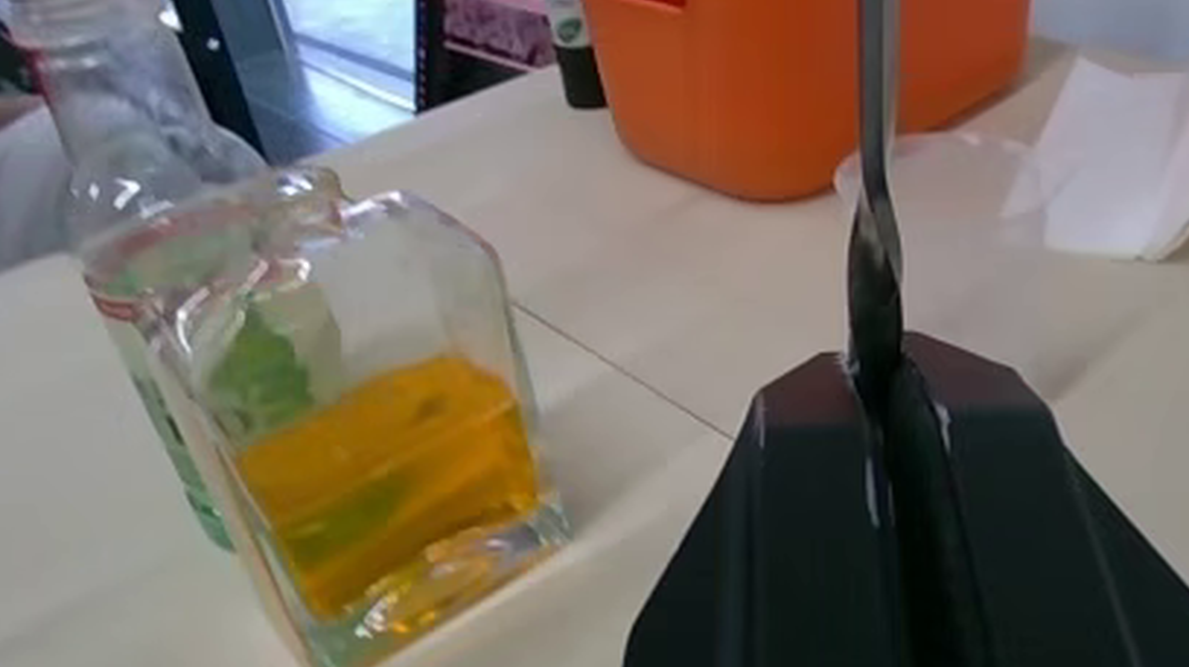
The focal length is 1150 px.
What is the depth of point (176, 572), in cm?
38.2
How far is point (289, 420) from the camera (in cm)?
30.5
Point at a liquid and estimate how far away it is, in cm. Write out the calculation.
Location: (389, 493)
Edge pixels: (284, 559), (529, 437)
Size in pixels = √((529 - 284)² + (559 - 437)²) = 274 px
Real size ≈ 7.7 cm
Depth = focal length · real size / size in pixels = 1150 · 7.7 / 274 = 32.3 cm
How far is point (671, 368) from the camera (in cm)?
45.3
